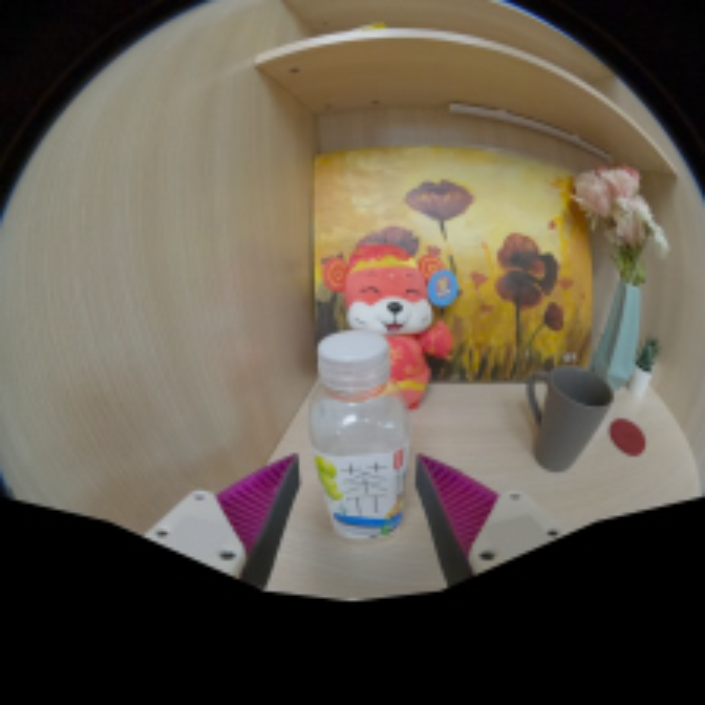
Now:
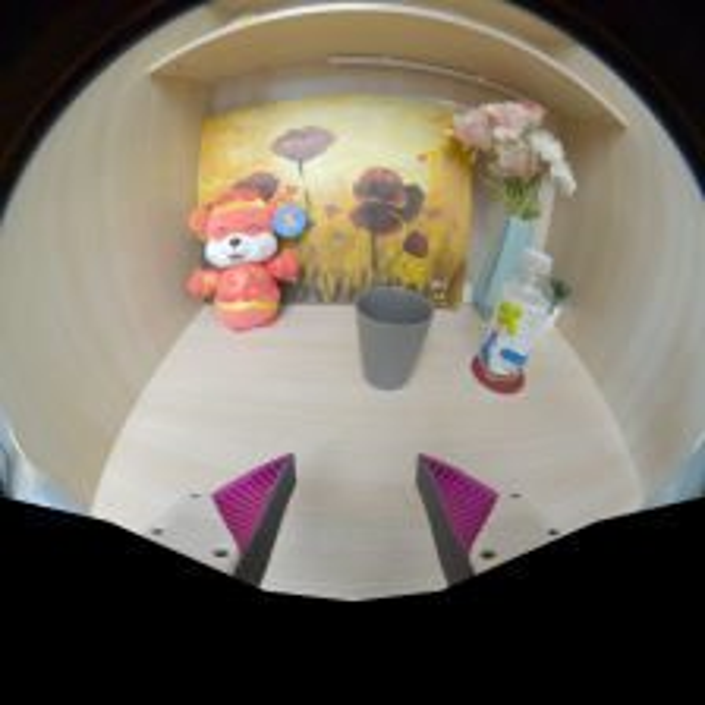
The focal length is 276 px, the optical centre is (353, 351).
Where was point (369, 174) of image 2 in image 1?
[511, 241]
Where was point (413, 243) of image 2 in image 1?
[552, 316]
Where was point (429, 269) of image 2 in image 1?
[564, 341]
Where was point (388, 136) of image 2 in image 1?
[522, 200]
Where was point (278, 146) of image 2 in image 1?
[413, 199]
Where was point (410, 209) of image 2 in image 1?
[548, 280]
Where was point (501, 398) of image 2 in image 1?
[633, 459]
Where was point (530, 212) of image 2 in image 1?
[639, 278]
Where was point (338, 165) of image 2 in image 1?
[480, 228]
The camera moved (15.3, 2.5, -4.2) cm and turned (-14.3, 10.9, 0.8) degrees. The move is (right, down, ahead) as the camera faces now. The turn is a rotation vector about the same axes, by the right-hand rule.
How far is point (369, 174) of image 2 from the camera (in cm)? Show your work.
Match in image 1: (511, 241)
Lens distortion: too large to triangulate
Depth by eye ≈ 38.5 cm
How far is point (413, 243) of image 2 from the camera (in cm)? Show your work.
Match in image 1: (552, 316)
Lens distortion: too large to triangulate
Depth by eye ≈ 43.6 cm
